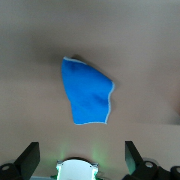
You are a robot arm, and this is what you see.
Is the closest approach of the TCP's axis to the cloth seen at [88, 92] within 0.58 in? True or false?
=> false
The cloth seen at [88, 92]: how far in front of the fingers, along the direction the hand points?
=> 22.4 cm
